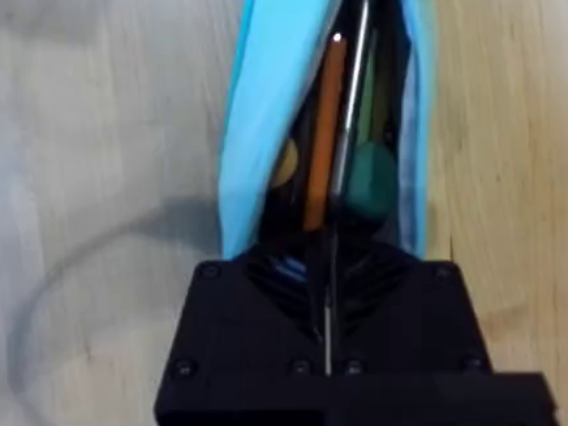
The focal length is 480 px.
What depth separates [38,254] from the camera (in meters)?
0.265

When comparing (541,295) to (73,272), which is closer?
(73,272)

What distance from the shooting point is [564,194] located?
0.939ft

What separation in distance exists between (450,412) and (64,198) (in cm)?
22.8

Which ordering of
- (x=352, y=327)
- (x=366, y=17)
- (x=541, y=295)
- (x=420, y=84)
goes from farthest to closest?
(x=541, y=295)
(x=366, y=17)
(x=420, y=84)
(x=352, y=327)

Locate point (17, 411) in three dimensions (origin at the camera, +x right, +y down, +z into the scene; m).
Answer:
(-0.140, 0.105, 0.268)

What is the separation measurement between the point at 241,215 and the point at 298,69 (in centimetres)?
6.9

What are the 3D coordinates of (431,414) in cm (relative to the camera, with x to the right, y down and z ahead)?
(3.3, 4.6, 10.6)

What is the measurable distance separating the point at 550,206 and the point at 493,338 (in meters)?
0.090

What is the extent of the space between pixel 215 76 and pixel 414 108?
0.406 feet

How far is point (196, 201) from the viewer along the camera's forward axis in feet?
0.886

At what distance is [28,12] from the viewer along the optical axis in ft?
0.849

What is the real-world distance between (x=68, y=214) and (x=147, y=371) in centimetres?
9.6

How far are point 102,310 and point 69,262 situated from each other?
0.102ft

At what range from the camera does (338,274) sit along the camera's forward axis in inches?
6.59

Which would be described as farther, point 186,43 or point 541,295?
point 541,295

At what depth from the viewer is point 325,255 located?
0.174m

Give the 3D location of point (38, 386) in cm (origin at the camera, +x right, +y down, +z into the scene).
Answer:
(-13.0, 9.2, 26.9)

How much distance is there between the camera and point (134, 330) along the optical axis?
271 mm

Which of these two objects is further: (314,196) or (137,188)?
(137,188)

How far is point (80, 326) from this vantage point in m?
0.269

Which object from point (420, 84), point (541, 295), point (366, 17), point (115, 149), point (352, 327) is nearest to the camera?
point (352, 327)

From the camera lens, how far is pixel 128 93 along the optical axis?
10.41 inches
